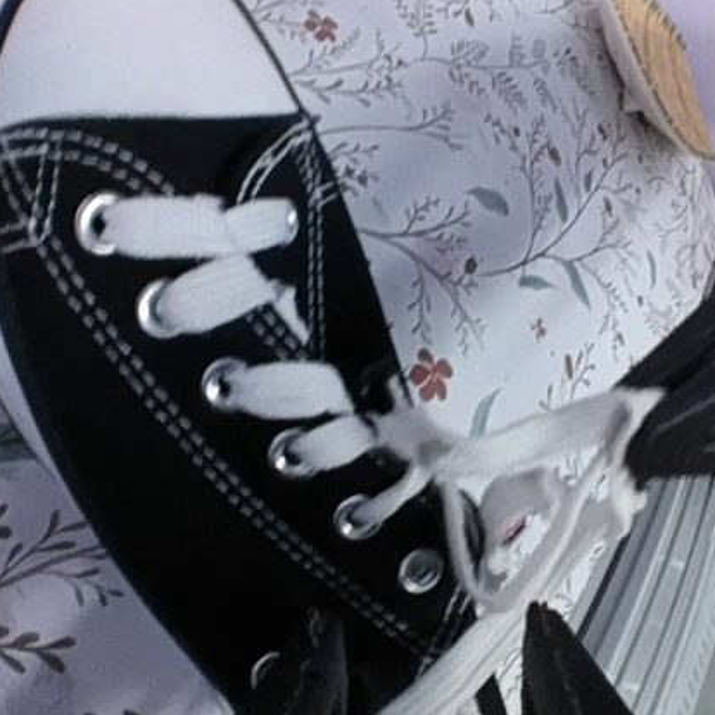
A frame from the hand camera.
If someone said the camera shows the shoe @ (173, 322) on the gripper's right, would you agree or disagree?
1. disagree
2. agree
1
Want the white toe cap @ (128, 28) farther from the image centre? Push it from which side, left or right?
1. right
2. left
1
